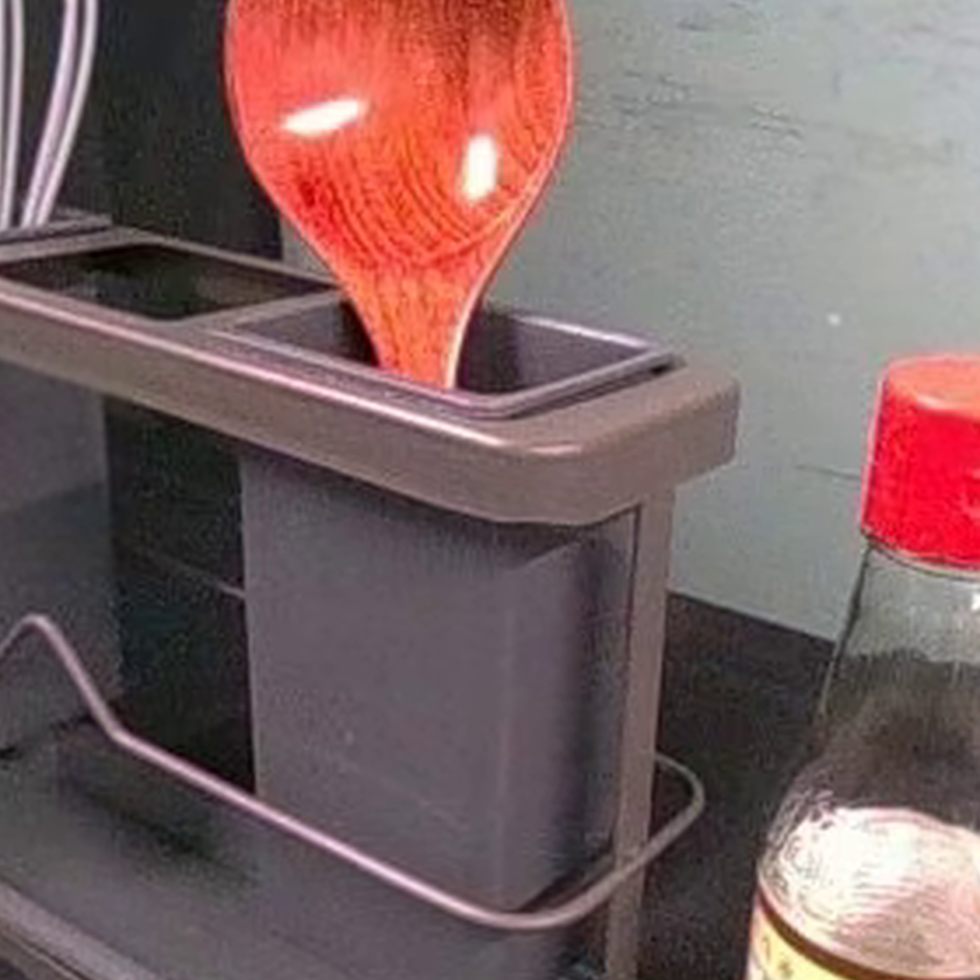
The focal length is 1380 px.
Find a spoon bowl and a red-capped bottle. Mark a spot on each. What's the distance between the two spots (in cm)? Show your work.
Spoon bowl: at (397, 47), depth ≈ 24.3 cm
Red-capped bottle: at (911, 838), depth ≈ 20.6 cm
Difference in the image plane ≈ 15.5 cm
Depth difference = 24.3 - 20.6 = 3.7 cm
Total distance = sqrt(difference in the image plane^2 + depth difference^2) = sqrt(15.5^2 + 3.7^2) = 15.9 cm
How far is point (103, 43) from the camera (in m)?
0.90
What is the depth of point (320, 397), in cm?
20.7
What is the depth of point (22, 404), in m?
0.30
